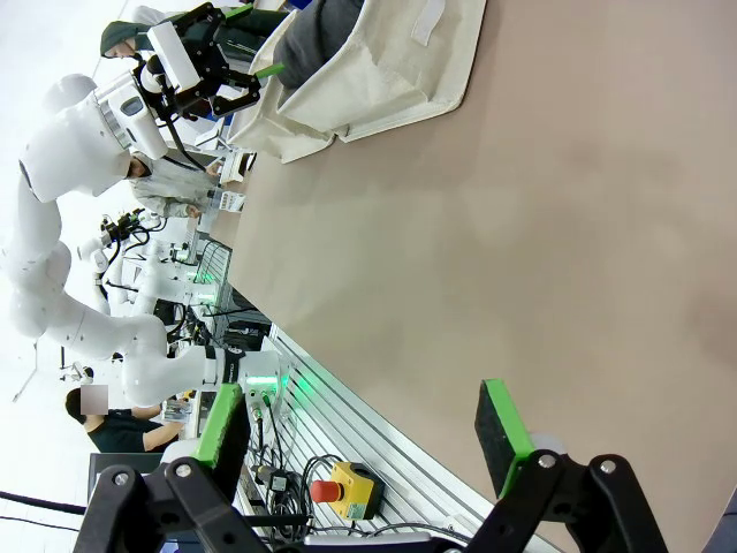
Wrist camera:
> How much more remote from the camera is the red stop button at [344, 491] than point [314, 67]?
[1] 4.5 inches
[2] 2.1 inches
1
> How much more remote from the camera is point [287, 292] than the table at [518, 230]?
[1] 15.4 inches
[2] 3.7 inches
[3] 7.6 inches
1
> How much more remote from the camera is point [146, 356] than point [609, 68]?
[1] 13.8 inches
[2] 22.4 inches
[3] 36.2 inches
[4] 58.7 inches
2
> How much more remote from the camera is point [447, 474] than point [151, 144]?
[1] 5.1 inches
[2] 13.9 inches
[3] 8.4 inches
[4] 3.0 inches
1
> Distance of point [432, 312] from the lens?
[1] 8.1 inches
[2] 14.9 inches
2
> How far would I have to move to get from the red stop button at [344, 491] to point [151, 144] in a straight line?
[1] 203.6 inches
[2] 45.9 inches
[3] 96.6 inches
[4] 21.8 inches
4
